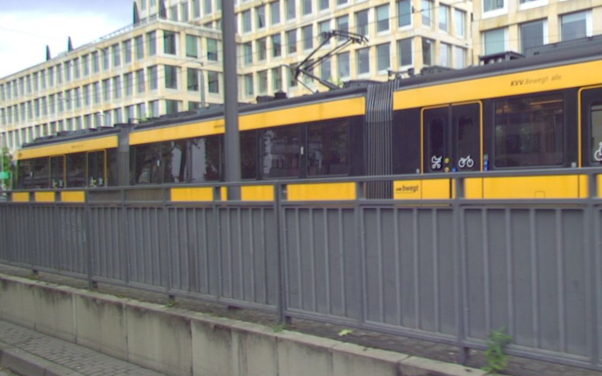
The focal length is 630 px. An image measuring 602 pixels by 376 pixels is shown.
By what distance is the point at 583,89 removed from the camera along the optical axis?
10.3 m

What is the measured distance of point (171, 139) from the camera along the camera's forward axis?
2060 centimetres

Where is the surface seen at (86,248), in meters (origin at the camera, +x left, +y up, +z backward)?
(1.98, -0.55, -6.27)

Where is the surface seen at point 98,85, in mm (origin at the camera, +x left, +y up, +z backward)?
(24478, 12273, -81708)

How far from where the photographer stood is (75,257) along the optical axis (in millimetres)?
6473

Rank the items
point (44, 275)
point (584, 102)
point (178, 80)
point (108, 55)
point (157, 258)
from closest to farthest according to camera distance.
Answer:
1. point (157, 258)
2. point (44, 275)
3. point (584, 102)
4. point (178, 80)
5. point (108, 55)

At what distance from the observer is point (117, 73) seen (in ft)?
256

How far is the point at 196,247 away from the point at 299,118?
11.3m

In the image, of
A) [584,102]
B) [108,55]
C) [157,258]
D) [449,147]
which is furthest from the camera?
[108,55]

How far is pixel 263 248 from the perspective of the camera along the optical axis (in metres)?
4.29

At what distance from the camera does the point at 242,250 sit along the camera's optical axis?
174 inches

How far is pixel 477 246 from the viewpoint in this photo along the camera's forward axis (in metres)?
2.98

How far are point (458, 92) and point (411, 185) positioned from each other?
7.14 ft

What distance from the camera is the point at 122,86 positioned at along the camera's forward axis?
77.4 meters

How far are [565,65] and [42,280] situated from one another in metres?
8.79

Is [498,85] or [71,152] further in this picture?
[71,152]

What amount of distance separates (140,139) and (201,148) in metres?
2.00

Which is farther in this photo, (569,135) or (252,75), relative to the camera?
(252,75)

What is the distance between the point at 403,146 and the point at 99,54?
245 feet

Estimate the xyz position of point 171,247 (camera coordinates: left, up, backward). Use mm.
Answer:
(1003, -460, -5170)

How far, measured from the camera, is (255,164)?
699 inches

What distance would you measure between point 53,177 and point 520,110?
2088 centimetres

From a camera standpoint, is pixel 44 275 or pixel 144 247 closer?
pixel 144 247
